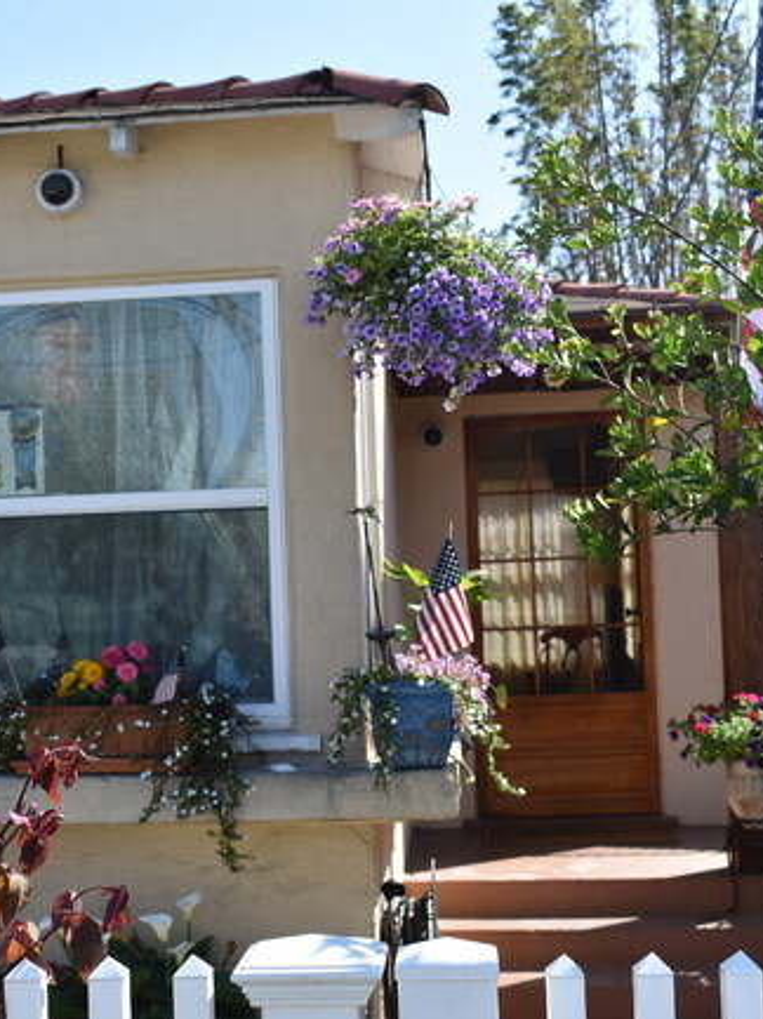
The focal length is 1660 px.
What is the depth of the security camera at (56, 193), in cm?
602.0
